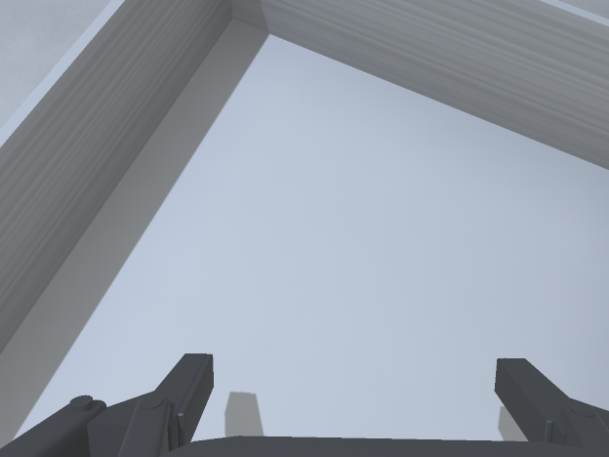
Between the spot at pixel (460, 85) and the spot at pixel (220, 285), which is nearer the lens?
the spot at pixel (220, 285)
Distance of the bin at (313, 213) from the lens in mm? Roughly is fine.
roughly 194mm
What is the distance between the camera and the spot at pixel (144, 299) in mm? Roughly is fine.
roughly 174mm
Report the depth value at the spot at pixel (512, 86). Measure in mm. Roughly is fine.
roughly 199mm
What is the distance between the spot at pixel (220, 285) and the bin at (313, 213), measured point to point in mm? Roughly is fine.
roughly 46mm
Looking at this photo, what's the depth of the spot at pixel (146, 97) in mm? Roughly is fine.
roughly 184mm
